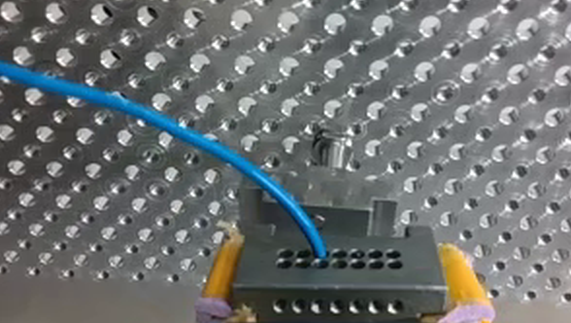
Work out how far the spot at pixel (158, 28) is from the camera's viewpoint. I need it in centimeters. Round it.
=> 26cm.
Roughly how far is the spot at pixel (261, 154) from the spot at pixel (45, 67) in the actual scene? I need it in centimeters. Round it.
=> 11cm.
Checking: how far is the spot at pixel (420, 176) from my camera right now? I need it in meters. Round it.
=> 0.28m.
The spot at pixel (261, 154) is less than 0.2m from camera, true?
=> No.
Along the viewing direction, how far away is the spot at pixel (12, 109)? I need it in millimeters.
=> 293mm.
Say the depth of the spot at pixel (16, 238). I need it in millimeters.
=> 337mm.
